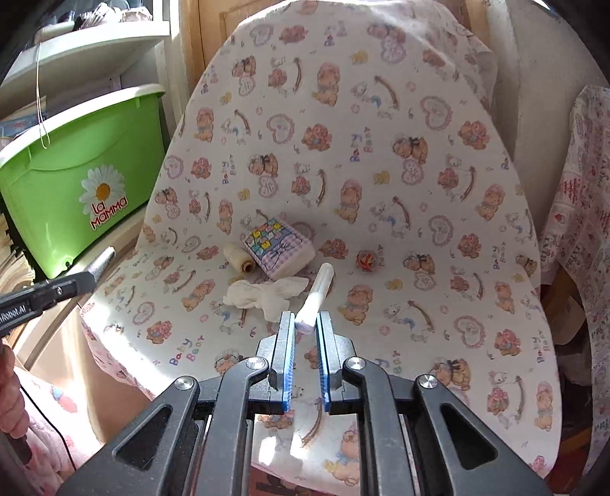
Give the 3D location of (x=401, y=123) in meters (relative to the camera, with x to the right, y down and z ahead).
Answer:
(0.097, -0.135, 0.196)

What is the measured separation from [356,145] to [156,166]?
1.602 ft

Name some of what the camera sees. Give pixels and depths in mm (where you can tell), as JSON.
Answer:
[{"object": "green tub", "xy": [75, 179]}, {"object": "teddy-print cloth", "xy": [381, 172], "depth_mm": 236}]

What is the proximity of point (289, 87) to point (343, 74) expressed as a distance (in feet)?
0.209

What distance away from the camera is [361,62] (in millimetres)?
163

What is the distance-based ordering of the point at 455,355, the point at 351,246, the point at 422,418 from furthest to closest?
the point at 351,246 → the point at 455,355 → the point at 422,418

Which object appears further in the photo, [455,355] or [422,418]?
[455,355]

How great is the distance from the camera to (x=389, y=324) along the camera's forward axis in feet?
0.632

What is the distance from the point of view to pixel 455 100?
0.156 metres

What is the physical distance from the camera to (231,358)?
0.179 meters

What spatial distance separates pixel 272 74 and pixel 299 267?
224 mm

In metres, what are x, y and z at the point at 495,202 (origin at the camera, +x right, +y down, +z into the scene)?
(0.222, -0.063, 0.202)

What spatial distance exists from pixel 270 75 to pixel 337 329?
0.914 ft

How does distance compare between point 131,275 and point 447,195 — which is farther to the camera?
point 131,275

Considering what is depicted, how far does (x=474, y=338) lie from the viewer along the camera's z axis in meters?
0.162

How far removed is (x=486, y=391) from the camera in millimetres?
120

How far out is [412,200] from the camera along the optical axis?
0.791 ft

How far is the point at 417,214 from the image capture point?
246 mm
